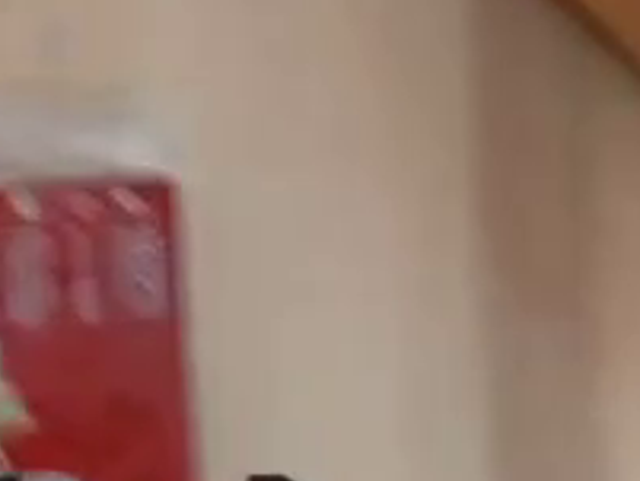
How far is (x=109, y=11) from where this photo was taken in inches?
7.75

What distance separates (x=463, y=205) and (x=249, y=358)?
5.8 cm

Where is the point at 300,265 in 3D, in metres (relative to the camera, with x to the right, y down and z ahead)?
(-0.005, 0.005, 0.210)

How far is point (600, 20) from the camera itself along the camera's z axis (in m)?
0.250

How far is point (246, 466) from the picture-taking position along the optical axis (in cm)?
20.0

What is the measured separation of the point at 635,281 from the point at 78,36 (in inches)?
5.26

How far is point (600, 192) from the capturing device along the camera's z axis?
0.809ft

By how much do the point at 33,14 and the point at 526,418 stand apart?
13.1cm

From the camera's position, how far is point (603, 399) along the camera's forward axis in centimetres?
24.2

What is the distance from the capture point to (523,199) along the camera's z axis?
0.778 feet

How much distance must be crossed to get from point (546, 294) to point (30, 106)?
0.117 meters

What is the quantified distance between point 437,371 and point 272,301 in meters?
0.040

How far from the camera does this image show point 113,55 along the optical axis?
19.6 centimetres

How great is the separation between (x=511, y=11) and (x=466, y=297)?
0.062 metres

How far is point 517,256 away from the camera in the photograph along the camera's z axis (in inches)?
9.25

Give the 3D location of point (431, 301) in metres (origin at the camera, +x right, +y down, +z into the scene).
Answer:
(0.021, 0.013, 0.224)

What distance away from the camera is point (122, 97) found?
0.196m

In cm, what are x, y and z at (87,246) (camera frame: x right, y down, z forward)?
(-4.2, 0.1, 18.4)
